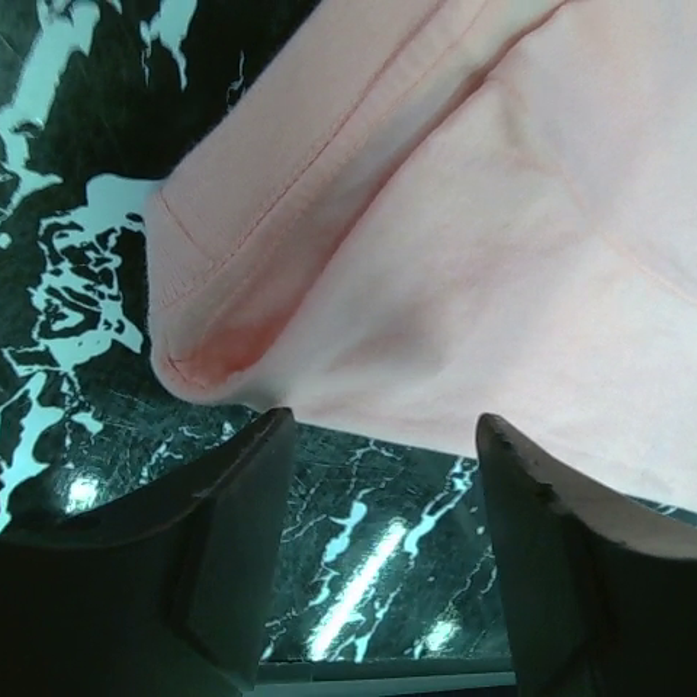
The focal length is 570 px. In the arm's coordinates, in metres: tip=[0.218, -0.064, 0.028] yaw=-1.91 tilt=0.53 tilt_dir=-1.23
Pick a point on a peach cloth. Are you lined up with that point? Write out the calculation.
Peach cloth: at (567, 218)
Where the gripper would land: (354, 381)
Gap right in the picture ≈ 0.068 m
Gap up in the picture ≈ 0.041 m
Picture right, in the arm's axes = (cos(yaw), sin(yaw)) = (cos(-1.91), sin(-1.91)) = (-0.333, -0.943)
Picture up, in the arm's axes = (-sin(yaw), cos(yaw)) = (0.943, -0.333)
Move = gap right × picture right + gap up × picture up = 0.068 × (-0.333, -0.943) + 0.041 × (0.943, -0.333) = (0.016, -0.078) m
Goal = tip + move = (0.218, -0.064) + (0.016, -0.078) = (0.234, -0.142) m
Length of the move = √(0.016² + (-0.078)²) = 0.080 m
Lined up (within 0.02 m)? 0.080 ≥ 0.02, so no
